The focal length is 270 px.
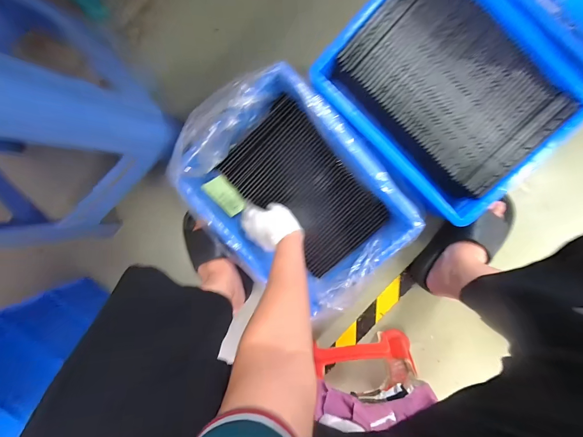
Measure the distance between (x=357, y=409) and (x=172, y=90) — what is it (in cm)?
73.0

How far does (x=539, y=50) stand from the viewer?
470 mm

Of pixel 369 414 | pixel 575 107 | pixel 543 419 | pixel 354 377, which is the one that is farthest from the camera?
pixel 354 377

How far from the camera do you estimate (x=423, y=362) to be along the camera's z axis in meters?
0.662

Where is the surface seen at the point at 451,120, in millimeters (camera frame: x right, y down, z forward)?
(297, -181, 492)

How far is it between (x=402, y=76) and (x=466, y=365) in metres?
0.624

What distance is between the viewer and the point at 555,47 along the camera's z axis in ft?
1.510

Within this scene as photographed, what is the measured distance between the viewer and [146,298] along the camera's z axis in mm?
357

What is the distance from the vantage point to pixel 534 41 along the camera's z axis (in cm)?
46.9

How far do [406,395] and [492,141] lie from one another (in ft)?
1.557

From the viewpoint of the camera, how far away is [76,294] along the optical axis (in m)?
0.643

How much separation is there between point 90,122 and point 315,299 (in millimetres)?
499

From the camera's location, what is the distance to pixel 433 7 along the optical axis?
0.463 metres

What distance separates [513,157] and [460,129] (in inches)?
4.10

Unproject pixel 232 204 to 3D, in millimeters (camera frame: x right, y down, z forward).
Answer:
(-131, -31, 585)

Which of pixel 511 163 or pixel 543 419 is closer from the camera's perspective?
pixel 543 419

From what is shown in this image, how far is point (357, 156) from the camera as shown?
496mm

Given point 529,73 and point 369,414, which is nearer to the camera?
point 369,414

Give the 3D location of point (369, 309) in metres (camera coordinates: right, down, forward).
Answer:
(0.189, 0.220, 0.645)

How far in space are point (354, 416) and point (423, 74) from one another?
1.945ft

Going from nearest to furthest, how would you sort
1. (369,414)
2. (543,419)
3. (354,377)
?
(543,419)
(369,414)
(354,377)

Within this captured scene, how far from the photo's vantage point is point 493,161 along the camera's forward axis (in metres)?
0.488
